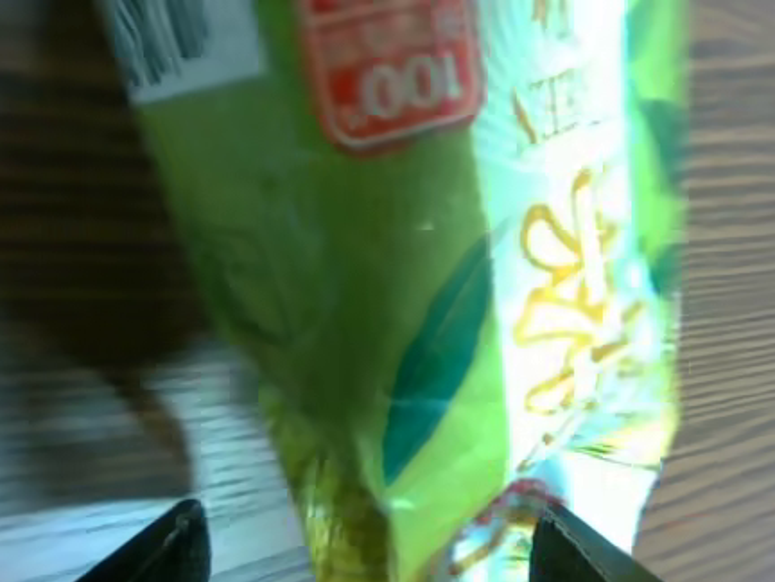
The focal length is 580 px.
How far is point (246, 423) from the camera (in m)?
0.10
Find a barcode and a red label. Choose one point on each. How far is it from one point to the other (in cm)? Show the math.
Barcode: pixel (191, 42), depth ≈ 5.9 cm
Red label: pixel (370, 90), depth ≈ 5.5 cm
Offset in the image plane ≈ 1.9 cm
Depth offset = 5.9 − 5.5 = 0.4 cm
Total distance = √(offset in the image plane² + depth offset²) = √(1.9² + 0.4²) = 1.9 cm
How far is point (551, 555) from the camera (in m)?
0.09
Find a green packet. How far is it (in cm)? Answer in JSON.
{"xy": [415, 149], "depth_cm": 5.7}
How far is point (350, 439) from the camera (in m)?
0.07
